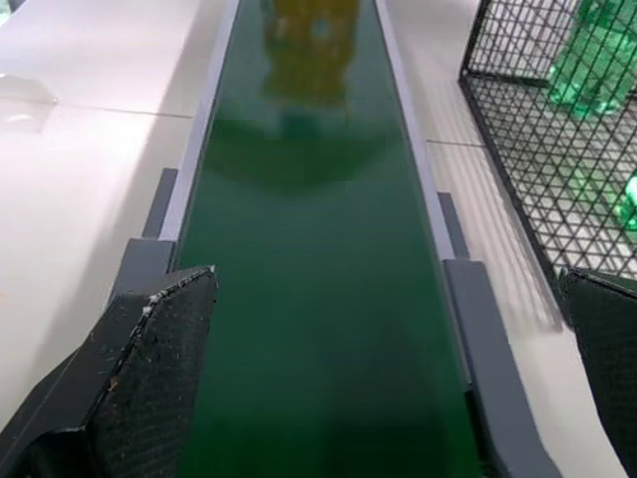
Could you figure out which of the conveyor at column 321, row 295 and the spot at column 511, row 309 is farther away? the spot at column 511, row 309
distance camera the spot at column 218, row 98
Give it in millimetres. 215 millimetres
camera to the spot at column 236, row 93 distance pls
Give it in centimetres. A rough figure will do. 22 centimetres
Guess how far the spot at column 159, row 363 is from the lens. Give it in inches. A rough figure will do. 3 inches
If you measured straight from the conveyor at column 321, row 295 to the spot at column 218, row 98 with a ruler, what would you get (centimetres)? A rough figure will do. 11 centimetres
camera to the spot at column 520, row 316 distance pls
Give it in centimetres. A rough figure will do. 23 centimetres
